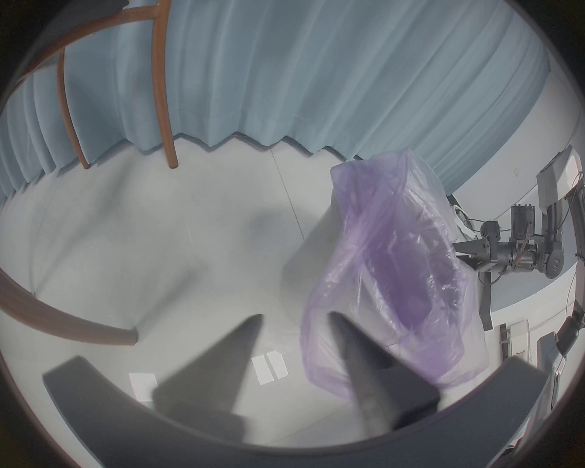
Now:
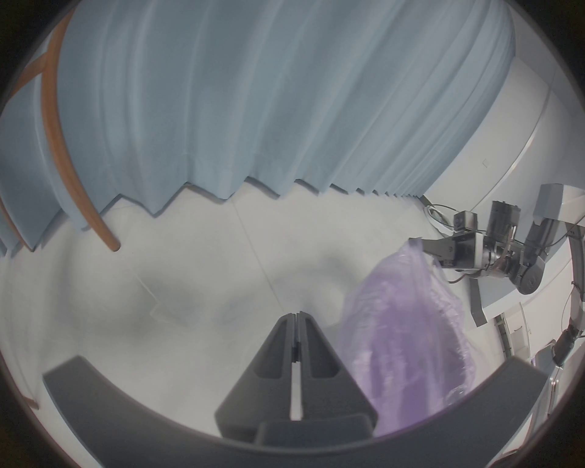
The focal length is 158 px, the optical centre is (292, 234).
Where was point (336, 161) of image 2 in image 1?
[362, 133]
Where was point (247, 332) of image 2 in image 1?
[270, 237]
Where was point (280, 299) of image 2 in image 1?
[300, 222]
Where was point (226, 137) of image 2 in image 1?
[276, 96]
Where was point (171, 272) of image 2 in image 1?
[218, 186]
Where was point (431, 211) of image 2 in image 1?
[457, 211]
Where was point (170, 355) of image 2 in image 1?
[202, 240]
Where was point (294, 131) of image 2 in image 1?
[327, 100]
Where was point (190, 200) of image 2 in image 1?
[237, 146]
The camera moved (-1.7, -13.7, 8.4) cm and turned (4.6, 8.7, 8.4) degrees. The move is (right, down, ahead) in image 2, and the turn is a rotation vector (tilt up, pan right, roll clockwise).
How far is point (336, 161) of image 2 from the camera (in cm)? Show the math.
In image 1: (362, 133)
Lens distortion: too large to triangulate
Estimated depth ~ 51.9 cm
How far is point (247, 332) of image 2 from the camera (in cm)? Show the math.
In image 1: (270, 237)
Lens distortion: too large to triangulate
Estimated depth ~ 26.1 cm
